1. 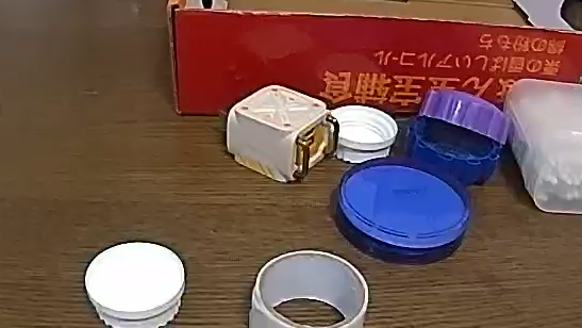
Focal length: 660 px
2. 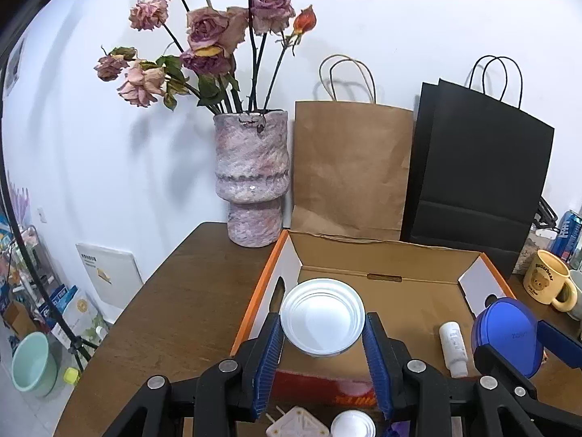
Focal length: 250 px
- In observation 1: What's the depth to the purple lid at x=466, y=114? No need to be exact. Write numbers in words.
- Thirty-four centimetres.
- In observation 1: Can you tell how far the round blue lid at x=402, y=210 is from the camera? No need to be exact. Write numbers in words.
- Thirty centimetres.
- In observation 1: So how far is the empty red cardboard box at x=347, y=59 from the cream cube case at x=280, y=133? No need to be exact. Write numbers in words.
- Seven centimetres.
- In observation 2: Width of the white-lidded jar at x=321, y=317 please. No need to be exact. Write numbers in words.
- Four centimetres.
